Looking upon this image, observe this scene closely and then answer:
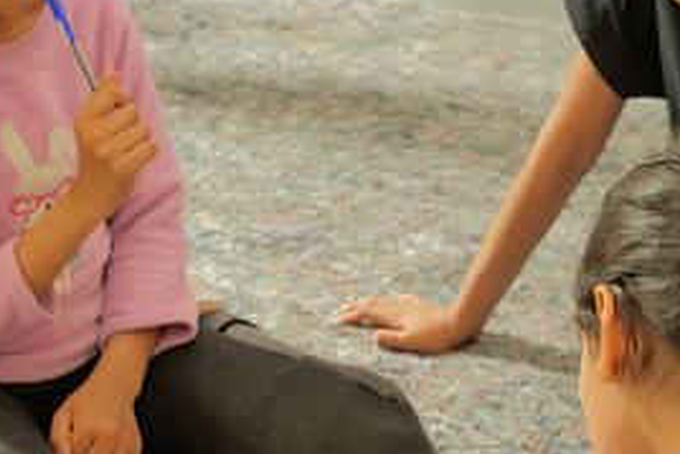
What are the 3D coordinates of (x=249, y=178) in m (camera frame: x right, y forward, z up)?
(-0.10, 2.32, 0.05)

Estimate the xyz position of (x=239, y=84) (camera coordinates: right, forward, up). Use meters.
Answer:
(-0.12, 2.55, 0.17)

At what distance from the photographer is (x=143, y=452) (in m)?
1.78

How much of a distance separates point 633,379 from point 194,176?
1.31 meters

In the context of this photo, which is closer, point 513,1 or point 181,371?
point 181,371

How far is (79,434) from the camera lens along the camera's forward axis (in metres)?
1.67

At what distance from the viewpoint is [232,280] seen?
2093 millimetres

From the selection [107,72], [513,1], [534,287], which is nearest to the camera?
[107,72]

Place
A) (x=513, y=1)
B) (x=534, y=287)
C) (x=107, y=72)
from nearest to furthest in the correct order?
(x=107, y=72) → (x=534, y=287) → (x=513, y=1)

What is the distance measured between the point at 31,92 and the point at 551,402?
0.56 metres

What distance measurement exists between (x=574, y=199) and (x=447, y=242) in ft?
0.55

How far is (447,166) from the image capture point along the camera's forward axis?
7.64ft

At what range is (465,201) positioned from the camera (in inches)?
88.4

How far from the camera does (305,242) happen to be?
2.17 meters

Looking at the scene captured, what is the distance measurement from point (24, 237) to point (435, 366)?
50cm

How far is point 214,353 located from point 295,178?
59 centimetres

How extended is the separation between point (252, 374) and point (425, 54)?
97 cm

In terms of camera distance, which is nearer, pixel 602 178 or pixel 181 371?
pixel 181 371

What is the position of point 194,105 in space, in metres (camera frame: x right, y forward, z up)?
(-0.18, 2.50, 0.15)

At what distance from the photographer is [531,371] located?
1.92 m

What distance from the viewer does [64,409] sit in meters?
1.69

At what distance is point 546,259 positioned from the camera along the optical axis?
213 cm
